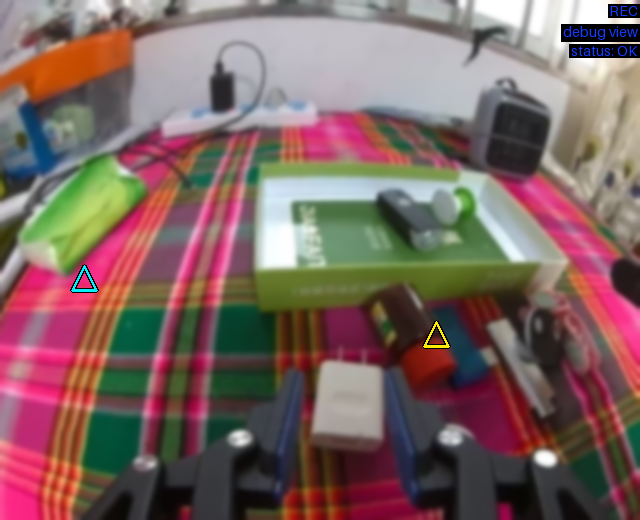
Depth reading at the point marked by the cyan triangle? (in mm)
The camera is 211 mm from the point marked by the cyan triangle.

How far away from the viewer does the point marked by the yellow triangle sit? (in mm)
It's about 155 mm away.

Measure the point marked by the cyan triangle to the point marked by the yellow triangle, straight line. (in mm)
The distance is about 263 mm.

